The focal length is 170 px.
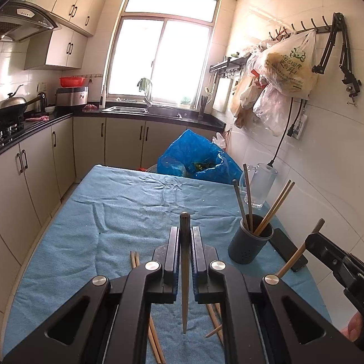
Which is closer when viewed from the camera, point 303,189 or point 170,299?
point 170,299

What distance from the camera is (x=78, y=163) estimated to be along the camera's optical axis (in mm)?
1545

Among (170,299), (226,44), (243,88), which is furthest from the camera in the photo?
(226,44)

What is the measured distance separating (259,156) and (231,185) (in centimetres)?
36.3

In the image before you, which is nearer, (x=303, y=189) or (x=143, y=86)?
(x=303, y=189)

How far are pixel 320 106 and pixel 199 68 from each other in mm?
1693

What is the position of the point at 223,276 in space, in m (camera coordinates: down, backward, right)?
(0.044, -0.070, 0.019)

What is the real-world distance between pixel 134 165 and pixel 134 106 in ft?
2.508

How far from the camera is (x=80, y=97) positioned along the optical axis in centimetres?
123.9

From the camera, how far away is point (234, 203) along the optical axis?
592 millimetres

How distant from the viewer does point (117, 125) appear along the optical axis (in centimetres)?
140.9

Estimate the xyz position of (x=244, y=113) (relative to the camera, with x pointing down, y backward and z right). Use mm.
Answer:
(-458, -1026, 410)

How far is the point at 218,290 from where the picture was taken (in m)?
0.066

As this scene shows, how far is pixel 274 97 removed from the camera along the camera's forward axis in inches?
26.09

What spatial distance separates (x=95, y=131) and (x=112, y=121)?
0.192 m

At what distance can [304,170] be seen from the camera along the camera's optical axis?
0.574 m

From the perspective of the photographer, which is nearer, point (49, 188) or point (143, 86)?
point (49, 188)

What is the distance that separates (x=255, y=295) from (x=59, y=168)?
1.626 meters

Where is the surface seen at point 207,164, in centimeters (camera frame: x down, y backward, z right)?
(-9.9, -96.0, 14.2)

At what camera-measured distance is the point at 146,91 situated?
1.608 metres

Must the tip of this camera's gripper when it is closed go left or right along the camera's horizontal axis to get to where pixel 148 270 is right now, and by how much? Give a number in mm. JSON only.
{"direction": "left", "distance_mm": 19}

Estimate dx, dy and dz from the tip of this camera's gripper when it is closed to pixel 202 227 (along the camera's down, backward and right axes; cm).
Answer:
(8.4, -32.9, 5.3)

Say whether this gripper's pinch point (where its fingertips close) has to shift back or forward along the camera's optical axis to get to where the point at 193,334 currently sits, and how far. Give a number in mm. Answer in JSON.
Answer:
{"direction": "forward", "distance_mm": 75}

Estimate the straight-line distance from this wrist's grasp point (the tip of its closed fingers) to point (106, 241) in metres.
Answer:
0.292

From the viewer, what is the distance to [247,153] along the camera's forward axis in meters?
1.058

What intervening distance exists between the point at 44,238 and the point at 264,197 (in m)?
0.698

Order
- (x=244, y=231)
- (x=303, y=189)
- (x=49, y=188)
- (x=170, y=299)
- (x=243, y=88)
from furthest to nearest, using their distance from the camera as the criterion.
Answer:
(x=49, y=188)
(x=243, y=88)
(x=303, y=189)
(x=244, y=231)
(x=170, y=299)
